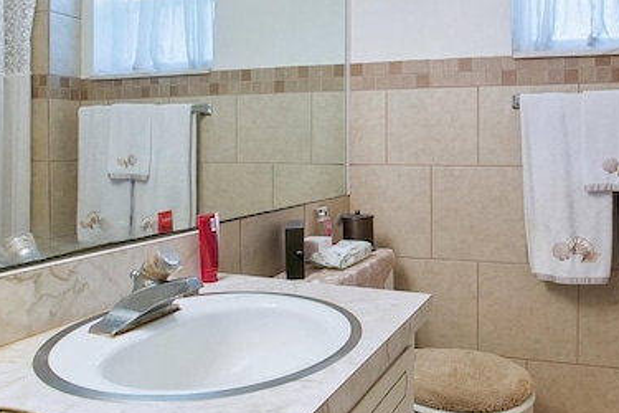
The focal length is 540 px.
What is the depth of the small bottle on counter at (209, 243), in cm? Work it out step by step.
Endpoints: (207, 213), (208, 283)
True span ≈ 15.7 cm
Span in pixels = √((208 - 207)² + (283 - 213)²) = 70 px
Distance from the camera = focal length × true span / span in pixels = 540 × 15.7 / 70 = 121.1 cm
